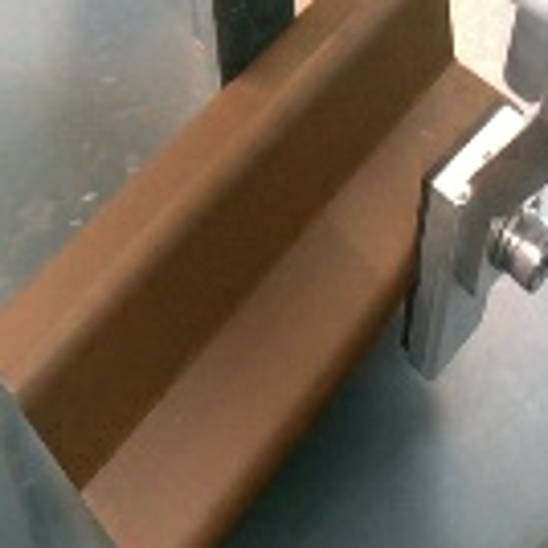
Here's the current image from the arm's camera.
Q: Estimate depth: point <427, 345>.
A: Approximately 12.5 centimetres.
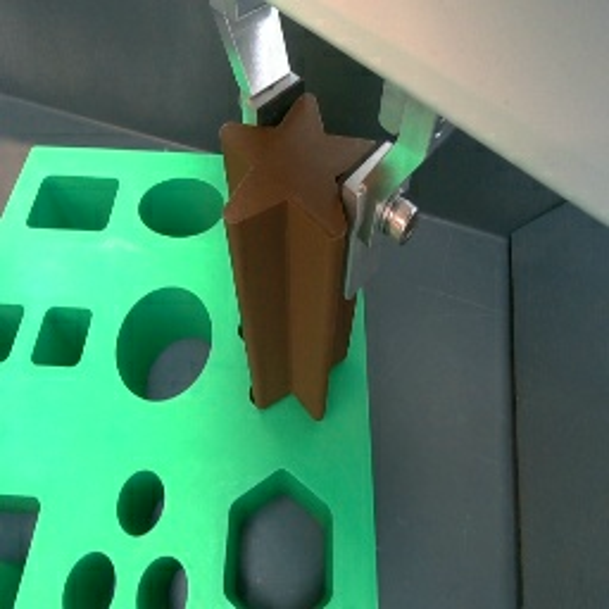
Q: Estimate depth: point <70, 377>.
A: Approximately 19.5 centimetres.
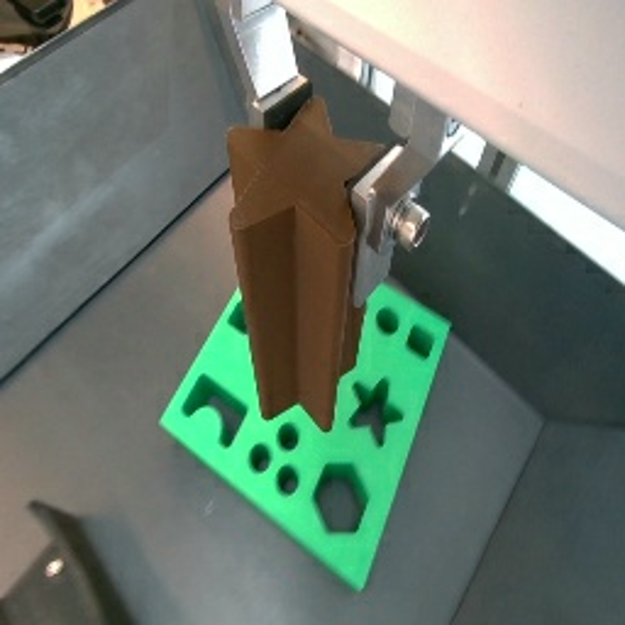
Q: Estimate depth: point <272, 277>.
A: Approximately 12.2 centimetres.
